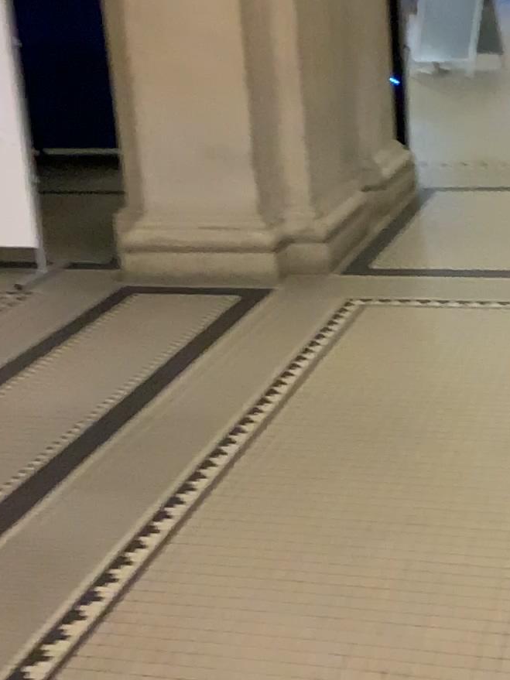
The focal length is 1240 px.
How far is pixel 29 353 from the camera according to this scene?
177 inches

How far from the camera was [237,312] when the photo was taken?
15.6ft

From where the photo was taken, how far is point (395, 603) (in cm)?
272

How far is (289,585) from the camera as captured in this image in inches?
111

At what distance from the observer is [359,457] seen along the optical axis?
342 centimetres

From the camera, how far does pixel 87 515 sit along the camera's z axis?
10.6 feet

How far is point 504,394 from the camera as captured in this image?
3771 millimetres

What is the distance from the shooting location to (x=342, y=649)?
257 centimetres
